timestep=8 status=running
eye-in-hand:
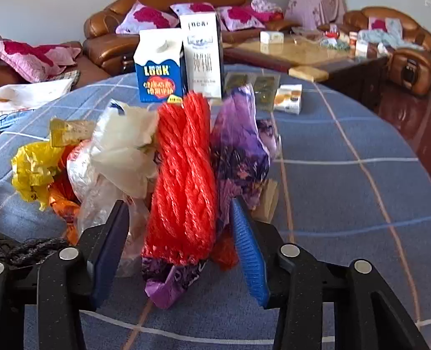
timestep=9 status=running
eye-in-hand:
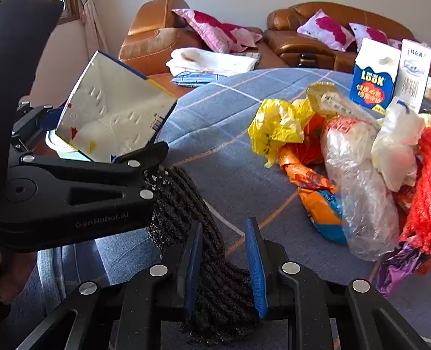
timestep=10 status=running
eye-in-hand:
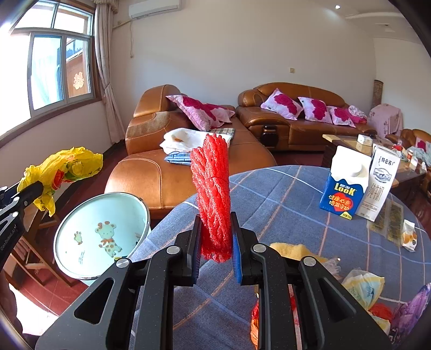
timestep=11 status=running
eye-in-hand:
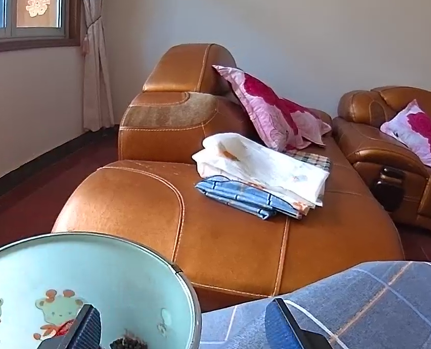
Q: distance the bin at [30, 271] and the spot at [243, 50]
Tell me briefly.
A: Approximately 2.398 m.
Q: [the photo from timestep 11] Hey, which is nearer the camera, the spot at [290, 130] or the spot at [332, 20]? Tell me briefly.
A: Closer: the spot at [290, 130]
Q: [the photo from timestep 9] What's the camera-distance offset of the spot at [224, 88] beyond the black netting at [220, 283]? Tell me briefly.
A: Roughly 0.231 m farther from the camera.
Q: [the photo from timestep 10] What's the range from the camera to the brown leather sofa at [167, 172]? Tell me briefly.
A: Somewhere near 0.844 m.
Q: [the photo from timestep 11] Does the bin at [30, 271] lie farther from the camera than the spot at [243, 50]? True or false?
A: false
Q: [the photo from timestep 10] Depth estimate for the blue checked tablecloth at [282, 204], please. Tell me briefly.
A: Roughly 0.262 m.
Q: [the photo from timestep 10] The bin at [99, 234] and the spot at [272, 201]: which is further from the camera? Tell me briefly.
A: The bin at [99, 234] is more distant.
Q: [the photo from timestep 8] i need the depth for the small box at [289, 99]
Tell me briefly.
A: 0.338 m, roughly.
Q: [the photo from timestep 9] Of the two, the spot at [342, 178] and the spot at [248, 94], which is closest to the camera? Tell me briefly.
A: It looks like the spot at [342, 178] is nearer.
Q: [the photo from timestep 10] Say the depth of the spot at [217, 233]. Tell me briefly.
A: Close to 0.100 m.
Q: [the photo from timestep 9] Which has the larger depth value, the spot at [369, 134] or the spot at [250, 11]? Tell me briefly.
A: That would be the spot at [250, 11].
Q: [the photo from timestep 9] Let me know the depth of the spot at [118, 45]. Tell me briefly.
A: Somewhere near 2.284 m.
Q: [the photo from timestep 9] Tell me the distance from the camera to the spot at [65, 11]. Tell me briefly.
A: Close to 1.562 m.
